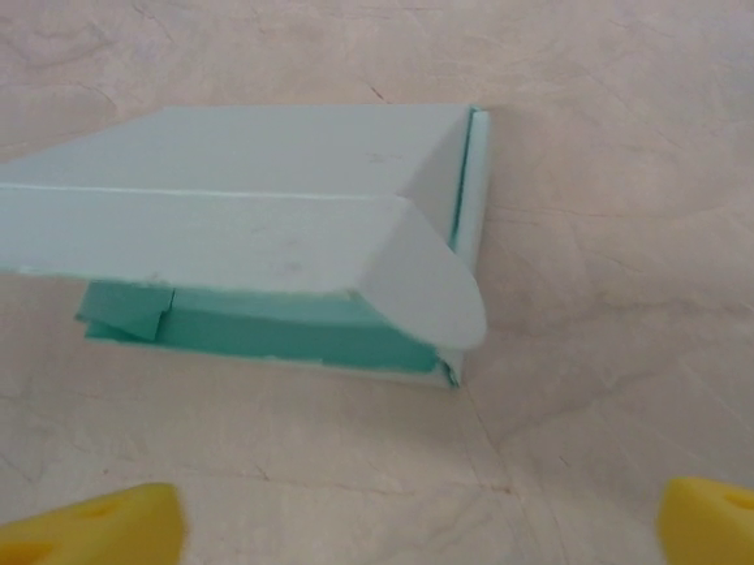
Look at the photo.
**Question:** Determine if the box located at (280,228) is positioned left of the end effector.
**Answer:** Yes

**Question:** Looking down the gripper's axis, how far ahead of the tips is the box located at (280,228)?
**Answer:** Approx. 3.7cm.

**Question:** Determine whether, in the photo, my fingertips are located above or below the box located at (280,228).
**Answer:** Below.

